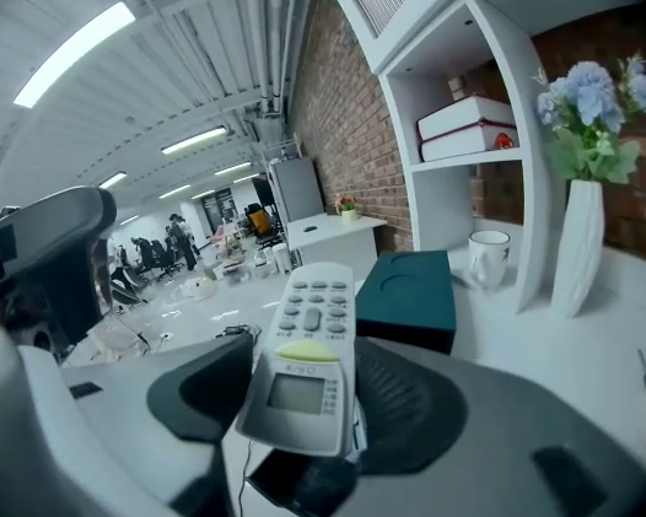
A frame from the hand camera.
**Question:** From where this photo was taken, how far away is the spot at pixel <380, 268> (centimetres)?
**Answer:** 37.7 cm.

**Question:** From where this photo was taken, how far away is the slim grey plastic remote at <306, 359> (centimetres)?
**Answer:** 8.9 cm.

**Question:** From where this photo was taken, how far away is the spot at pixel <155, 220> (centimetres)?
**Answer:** 310.3 cm.

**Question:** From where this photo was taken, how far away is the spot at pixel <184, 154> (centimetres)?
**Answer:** 285.5 cm.

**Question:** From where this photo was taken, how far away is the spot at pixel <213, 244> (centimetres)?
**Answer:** 332.4 cm.

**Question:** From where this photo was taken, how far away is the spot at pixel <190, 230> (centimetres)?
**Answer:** 332.7 cm.

